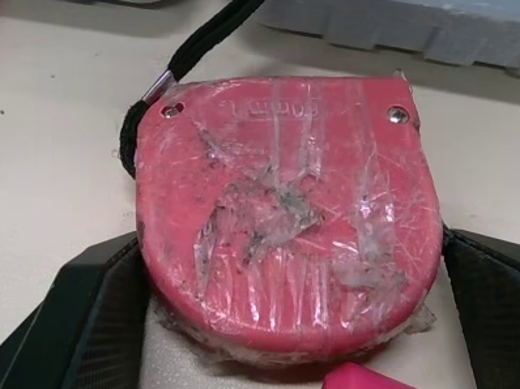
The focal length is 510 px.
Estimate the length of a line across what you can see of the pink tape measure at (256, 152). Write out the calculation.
Actual span ≈ 5.5 cm
Edges: (137, 189), (413, 104)
Apparent span = √((413 - 137)² + (189 - 104)²) = 289 px
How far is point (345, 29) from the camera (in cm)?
12.0
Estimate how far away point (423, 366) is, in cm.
9.6
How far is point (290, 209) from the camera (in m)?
0.086
